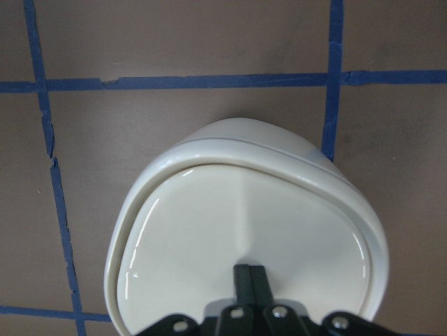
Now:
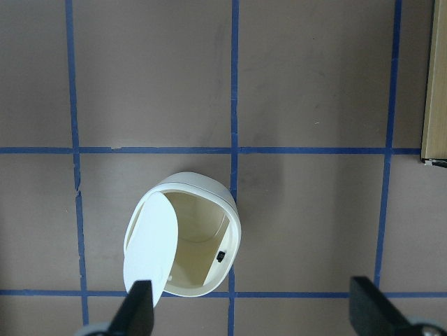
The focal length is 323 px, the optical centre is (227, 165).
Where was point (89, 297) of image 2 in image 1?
[86, 322]
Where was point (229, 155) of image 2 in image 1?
[323, 88]
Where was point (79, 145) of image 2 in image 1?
[47, 76]
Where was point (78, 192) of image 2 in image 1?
[53, 160]
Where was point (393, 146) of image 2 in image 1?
out of view
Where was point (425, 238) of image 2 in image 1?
out of view
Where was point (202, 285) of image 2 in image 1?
out of view
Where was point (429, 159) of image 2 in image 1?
out of view
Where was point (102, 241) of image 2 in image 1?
[99, 240]
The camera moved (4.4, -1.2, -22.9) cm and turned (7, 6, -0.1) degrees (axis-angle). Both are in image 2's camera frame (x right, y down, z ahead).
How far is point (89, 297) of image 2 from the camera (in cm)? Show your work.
In image 1: (86, 322)
Lens distortion: small
Without the rotation = (86, 322) rotated by (-7, -6, 0.1) degrees = (31, 385)
Shift in y = 385 − 297 = 88 px
Pixels from centre = 385 − 165 = 220 px
Depth = (focal length × move down − pixels from centre × move ahead) / shift = (323 × (-1.2) − 220 × (-22.9)) / 88 = (-387.6 − (-5038)) / 88 = 4650.4 / 88 = 52.8 cm
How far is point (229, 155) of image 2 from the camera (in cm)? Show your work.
In image 1: (323, 88)
Lens distortion: small
Without the rotation = (323, 88) rotated by (-7, -6, 0.1) degrees = (286, 130)
Shift in x = 286 − 229 = 57 px
Pixels from centre = 286 − 227 = 59 px
Depth = (focal length × move right − pixels from centre × move ahead) / shift = (323 × 4.4 − 59 × (-22.9)) / 57 = (1421.2 − (-1351.1)) / 57 = 2772.3 / 57 = 48.6 cm
